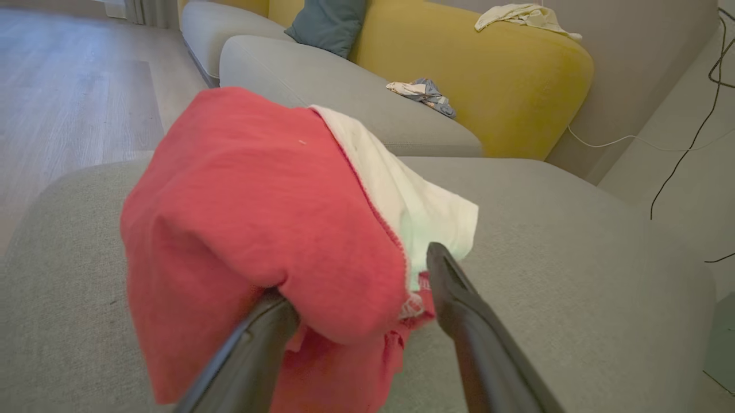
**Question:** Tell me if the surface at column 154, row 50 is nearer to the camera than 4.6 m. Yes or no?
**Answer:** Yes

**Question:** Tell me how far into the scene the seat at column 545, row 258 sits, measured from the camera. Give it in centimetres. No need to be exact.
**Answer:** 34 cm

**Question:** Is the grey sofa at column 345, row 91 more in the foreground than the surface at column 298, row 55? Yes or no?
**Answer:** Yes

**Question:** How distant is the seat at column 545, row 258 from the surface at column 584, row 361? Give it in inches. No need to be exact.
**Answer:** 5 in

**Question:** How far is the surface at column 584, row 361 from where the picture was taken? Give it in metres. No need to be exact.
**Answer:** 0.23 m

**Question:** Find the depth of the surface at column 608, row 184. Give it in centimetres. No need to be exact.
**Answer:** 109 cm

